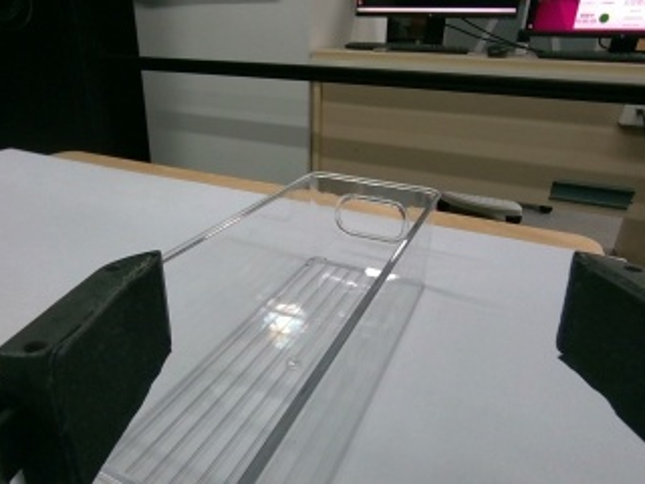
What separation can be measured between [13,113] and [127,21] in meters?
0.487

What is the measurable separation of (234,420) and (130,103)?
1.659 m

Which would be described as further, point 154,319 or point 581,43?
point 581,43

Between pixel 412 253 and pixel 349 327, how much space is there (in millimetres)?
94

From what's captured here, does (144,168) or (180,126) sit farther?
(180,126)

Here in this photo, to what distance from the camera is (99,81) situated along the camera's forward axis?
1476 millimetres

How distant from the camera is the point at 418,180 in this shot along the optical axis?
58.97 inches

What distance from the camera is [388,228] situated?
305 mm

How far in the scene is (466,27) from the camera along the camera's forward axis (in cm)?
167.4

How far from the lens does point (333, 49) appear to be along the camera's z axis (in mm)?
1480

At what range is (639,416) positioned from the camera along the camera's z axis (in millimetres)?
78

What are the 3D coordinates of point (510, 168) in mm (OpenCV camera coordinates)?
(588, -230, 1358)

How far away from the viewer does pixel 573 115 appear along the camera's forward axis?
1.226 m

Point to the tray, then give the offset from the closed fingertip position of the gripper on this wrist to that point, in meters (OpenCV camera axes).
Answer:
(301, 333), offset (-0.022, 0.049, 0.154)

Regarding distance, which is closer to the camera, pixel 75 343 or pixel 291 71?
pixel 75 343

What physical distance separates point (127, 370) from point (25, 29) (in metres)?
1.656

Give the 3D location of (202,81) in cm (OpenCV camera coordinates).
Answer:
(-45.0, -60.3, 164.0)

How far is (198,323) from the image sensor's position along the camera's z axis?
0.236 meters
